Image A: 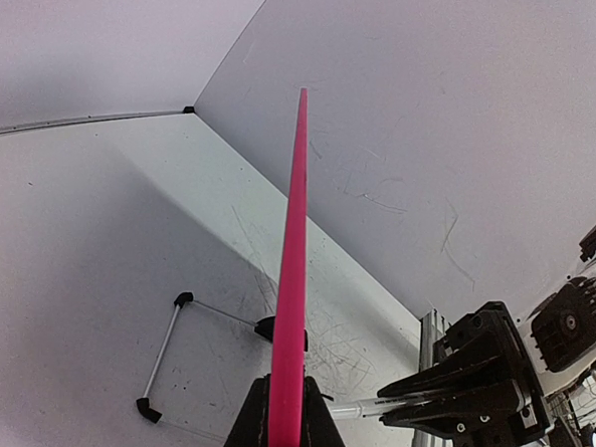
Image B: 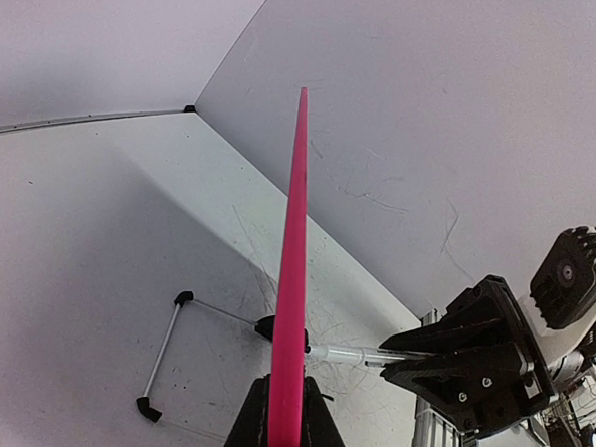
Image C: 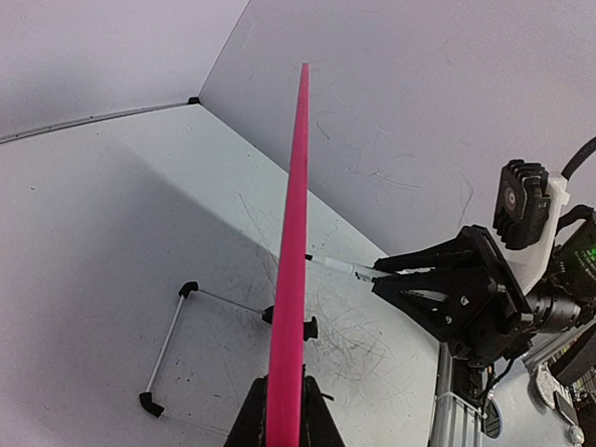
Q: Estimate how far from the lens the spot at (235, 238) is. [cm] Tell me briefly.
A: 48.6 cm.
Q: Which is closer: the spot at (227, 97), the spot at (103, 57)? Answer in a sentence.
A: The spot at (103, 57) is nearer the lens.
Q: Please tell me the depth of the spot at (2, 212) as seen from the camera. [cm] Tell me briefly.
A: Close to 28.5 cm.
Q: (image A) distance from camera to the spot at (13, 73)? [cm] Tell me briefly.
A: Around 31.3 cm.
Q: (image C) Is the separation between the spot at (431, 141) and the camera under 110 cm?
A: yes
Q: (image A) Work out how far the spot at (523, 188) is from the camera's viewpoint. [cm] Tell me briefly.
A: Approximately 59.2 cm.
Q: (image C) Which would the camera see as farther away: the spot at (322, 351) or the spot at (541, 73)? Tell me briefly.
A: the spot at (541, 73)
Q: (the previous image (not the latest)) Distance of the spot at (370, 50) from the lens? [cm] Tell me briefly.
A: Around 61.8 cm.
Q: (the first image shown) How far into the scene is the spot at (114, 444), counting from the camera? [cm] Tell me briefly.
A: Somewhere near 21.0 cm.
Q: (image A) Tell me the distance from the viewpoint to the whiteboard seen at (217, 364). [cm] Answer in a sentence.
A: Its depth is about 33.9 cm.
